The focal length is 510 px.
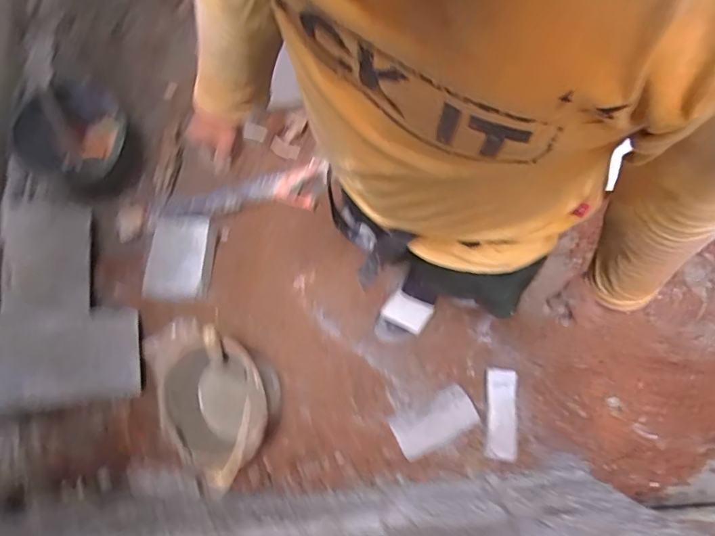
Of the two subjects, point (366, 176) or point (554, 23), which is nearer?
point (554, 23)

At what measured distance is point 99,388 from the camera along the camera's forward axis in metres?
1.238

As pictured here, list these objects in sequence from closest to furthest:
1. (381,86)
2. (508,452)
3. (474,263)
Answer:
(381,86), (474,263), (508,452)

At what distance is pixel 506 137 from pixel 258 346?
1122mm

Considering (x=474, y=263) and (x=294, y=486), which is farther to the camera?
(x=294, y=486)

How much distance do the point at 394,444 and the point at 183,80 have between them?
3.990 feet

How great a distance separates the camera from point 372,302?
1.311 metres

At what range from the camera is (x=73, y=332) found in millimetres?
1242

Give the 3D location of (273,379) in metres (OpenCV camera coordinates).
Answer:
(-0.211, 0.281, 1.290)

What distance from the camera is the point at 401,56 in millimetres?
262

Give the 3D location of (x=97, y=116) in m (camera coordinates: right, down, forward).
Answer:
(-0.726, -0.425, 1.430)

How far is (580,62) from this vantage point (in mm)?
216

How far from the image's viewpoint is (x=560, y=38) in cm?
21.1

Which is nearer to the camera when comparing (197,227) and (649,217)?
(649,217)

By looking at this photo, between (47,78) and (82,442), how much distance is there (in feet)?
3.356

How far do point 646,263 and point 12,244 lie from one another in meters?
1.372

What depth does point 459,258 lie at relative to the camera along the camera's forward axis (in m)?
0.535

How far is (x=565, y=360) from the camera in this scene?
4.174 ft

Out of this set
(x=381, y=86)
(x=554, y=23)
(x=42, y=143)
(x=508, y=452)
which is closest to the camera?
(x=554, y=23)

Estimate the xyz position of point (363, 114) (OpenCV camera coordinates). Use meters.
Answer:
(0.004, -0.106, 0.351)

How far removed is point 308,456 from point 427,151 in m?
1.084

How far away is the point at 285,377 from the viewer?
1291 mm

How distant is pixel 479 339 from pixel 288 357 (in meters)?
0.484
